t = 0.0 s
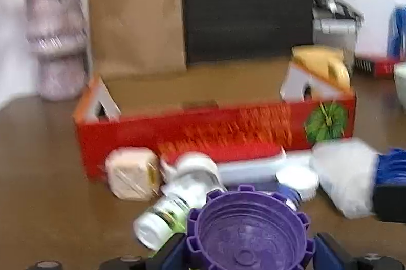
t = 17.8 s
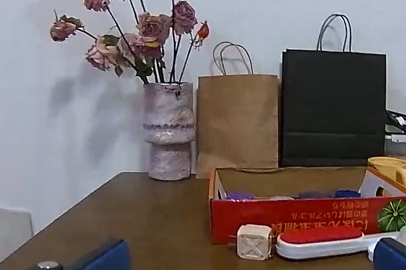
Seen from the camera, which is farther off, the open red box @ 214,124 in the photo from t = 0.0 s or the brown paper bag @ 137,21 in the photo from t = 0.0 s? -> The brown paper bag is further away.
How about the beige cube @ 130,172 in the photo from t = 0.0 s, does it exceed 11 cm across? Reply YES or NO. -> NO.
